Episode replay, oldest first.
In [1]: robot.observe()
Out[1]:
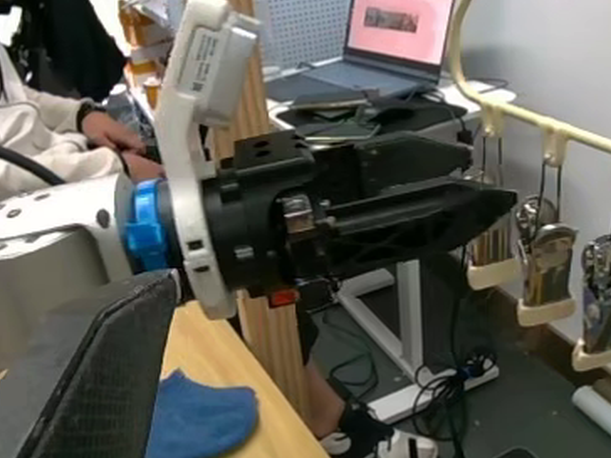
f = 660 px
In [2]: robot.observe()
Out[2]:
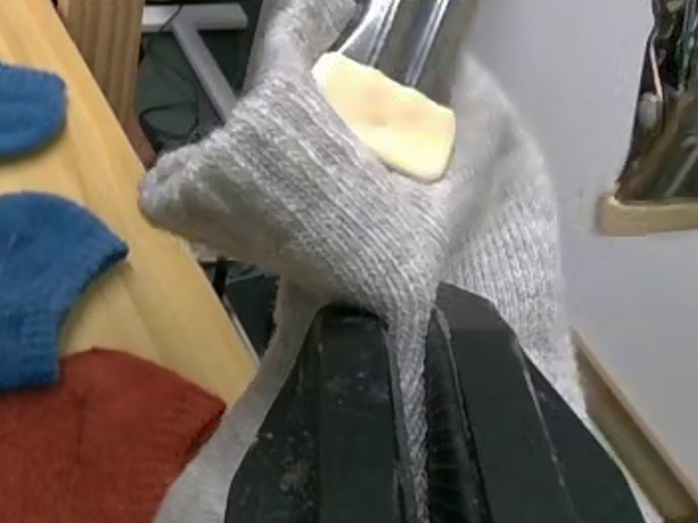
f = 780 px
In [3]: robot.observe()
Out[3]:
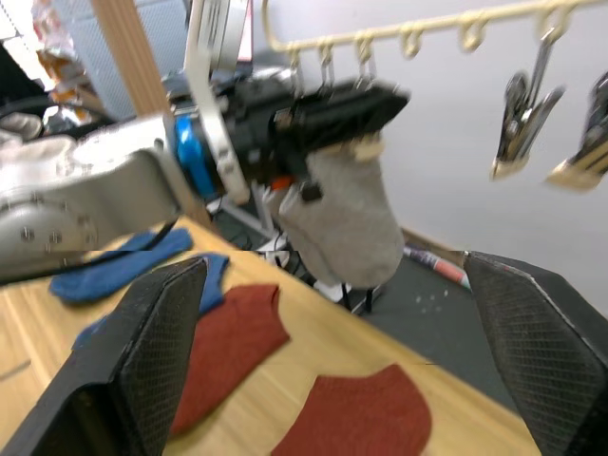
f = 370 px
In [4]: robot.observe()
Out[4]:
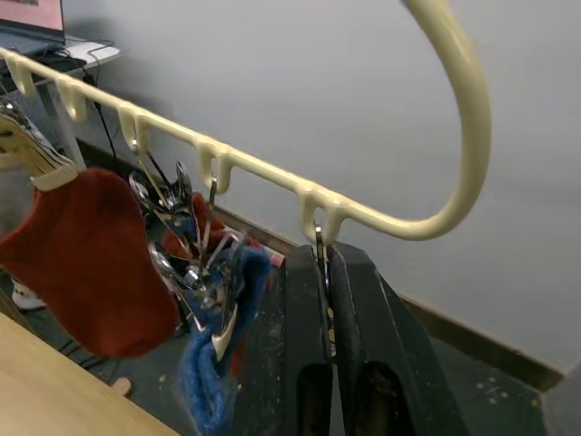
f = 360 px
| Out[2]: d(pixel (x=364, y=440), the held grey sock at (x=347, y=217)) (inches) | 1 |
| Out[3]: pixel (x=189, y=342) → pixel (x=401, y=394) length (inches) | 11 |
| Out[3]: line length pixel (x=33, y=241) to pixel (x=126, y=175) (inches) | 2 |
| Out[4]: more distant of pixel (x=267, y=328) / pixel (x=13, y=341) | pixel (x=13, y=341) |
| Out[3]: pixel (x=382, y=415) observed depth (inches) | 12 |
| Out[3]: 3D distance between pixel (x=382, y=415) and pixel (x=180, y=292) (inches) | 11 |
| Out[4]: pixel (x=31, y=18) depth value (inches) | 39 |
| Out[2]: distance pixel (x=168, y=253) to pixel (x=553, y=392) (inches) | 12 |
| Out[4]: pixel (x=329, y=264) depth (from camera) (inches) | 4 |
